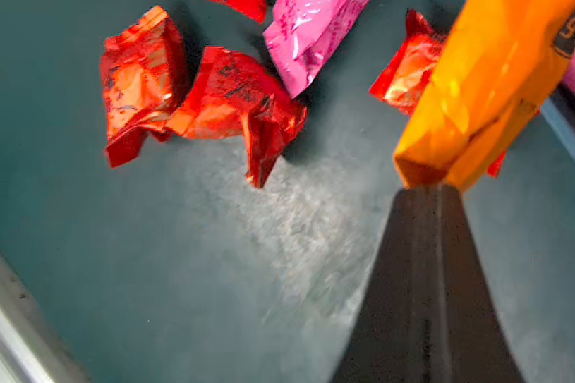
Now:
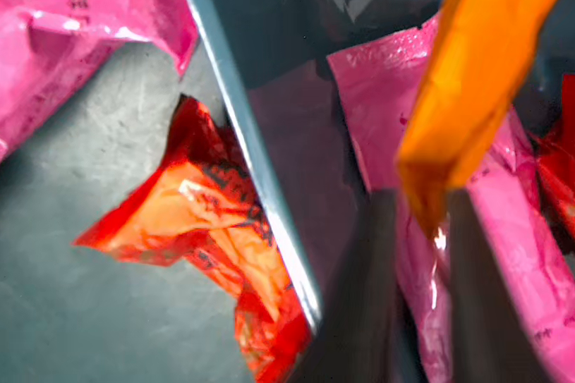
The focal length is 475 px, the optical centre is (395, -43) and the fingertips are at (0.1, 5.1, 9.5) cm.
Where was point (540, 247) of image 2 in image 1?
out of view
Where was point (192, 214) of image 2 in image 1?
[427, 59]
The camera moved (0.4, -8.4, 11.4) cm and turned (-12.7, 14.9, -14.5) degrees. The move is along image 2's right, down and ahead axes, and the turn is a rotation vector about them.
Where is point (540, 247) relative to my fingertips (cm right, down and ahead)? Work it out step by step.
In image 1: out of view, so can't triangulate
Depth by eye ≈ 14.7 cm
Right of the camera ≈ 4.5 cm
Down from the camera ≈ 8.4 cm
Offset = (right, down, depth) − fingertips = (4.5, 8.4, 14.7) − (0.1, 5.1, 9.5) = (4.4, 3.3, 5.2) cm
Would the fingertips close on that exact spot? no
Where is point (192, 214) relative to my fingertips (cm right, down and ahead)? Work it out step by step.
In image 1: (427, 59)
Lens distortion: small
Corrected for the turn = (427, 59) rotated by (12.7, -14.9, 14.5) degrees = (290, -57)
Parallax in y = -57 − 214 = -271 px
Pixels from centre = -57 − (-43) = -14 px
Depth = (focal length × move down − pixels from centre × move ahead) / parallax = (475 × (-8.4) − (-14) × 11.4) / (-271) = (-3990 − (-159.6)) / (-271) = -3830.4 / (-271) = 14.1 cm
Right of the camera ≈ -6.1 cm
Down from the camera ≈ 7.1 cm
Offset = (right, down, depth) − fingertips = (-6.1, 7.1, 14.1) − (0.1, 5.1, 9.5) = (-6.2, 2.0, 4.6) cm
Would the fingertips close on that exact spot? no
